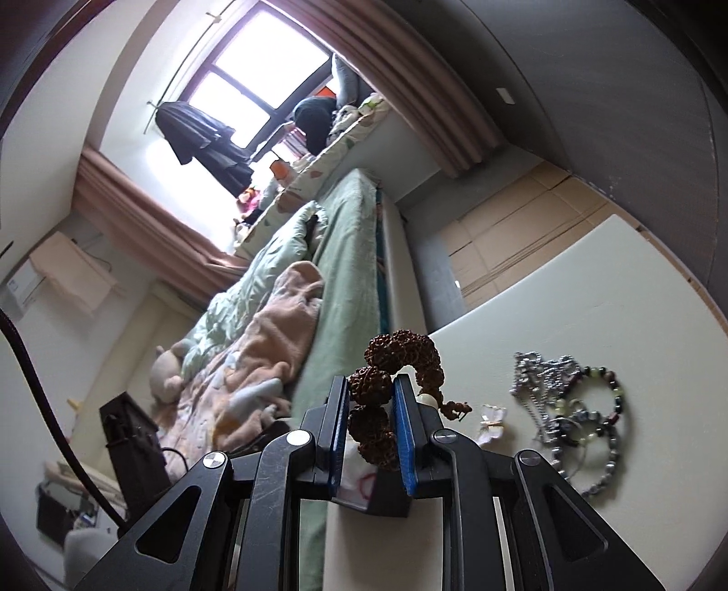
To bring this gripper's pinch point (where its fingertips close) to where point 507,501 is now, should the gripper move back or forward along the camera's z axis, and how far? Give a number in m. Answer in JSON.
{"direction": "back", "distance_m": 0.074}

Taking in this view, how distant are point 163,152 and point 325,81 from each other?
1.618 metres

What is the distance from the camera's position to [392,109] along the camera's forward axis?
4.072ft

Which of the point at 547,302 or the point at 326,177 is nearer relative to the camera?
the point at 547,302

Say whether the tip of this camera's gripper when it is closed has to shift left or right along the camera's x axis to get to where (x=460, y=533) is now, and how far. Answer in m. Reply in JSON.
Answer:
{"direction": "right", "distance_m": 0.017}

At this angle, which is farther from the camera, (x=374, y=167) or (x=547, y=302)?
(x=374, y=167)

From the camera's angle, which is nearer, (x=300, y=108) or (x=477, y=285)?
(x=477, y=285)

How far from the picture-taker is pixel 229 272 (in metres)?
1.875

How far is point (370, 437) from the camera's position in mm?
114

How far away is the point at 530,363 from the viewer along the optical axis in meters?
0.213

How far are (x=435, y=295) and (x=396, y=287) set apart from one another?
0.309 meters

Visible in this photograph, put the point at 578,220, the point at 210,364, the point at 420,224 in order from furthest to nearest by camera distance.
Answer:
the point at 420,224, the point at 210,364, the point at 578,220

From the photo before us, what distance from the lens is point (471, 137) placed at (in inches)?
48.15

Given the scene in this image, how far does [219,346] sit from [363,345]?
0.821 m

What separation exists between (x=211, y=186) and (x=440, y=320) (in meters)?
2.341

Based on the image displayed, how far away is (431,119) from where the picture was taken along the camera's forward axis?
45.42 inches

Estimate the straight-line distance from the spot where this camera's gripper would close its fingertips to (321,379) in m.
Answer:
0.334

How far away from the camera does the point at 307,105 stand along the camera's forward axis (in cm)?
150.9

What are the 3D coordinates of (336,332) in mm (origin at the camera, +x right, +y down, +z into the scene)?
(-58, 35, 519)

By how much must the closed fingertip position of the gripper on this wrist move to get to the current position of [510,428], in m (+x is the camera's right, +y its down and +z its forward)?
(0.118, 0.060, 0.068)

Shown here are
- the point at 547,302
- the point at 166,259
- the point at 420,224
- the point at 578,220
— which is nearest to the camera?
the point at 547,302

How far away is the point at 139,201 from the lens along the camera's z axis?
1428 millimetres

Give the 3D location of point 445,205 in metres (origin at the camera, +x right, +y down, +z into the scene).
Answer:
(0.416, -0.583, 1.395)

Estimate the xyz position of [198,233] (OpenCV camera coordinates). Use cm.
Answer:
(-125.4, -58.9, 174.4)

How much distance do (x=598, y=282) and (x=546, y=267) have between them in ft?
0.214

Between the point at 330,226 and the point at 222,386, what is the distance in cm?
65.6

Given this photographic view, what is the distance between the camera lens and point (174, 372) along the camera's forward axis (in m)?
1.249
